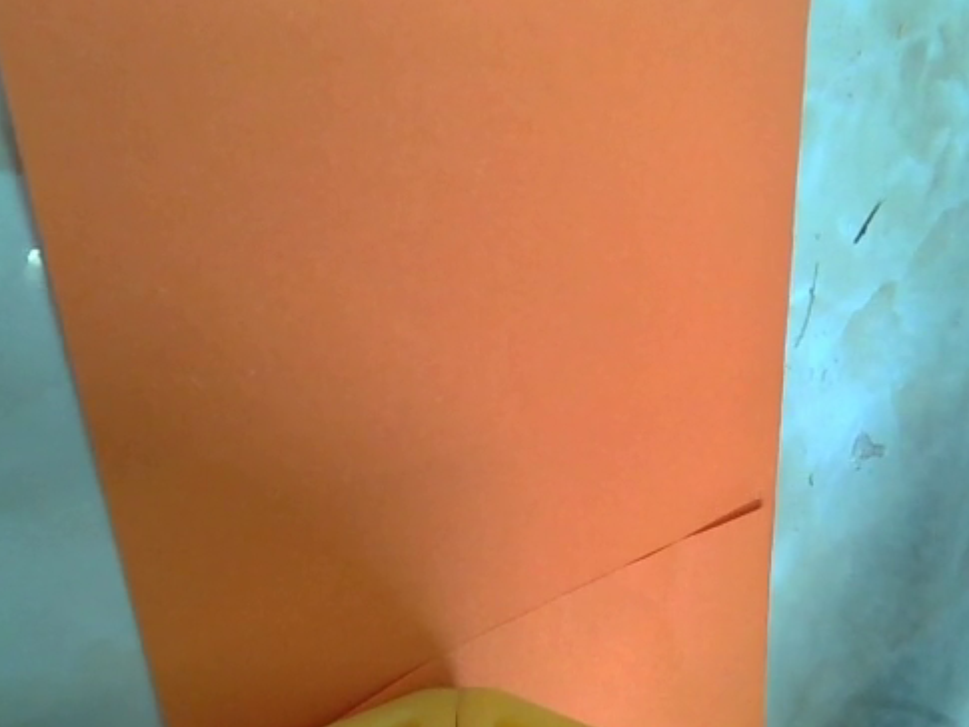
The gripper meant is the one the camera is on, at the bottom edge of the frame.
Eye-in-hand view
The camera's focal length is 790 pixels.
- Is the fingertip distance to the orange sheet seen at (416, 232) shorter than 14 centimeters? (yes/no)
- yes
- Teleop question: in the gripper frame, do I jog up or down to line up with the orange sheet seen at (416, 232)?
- up
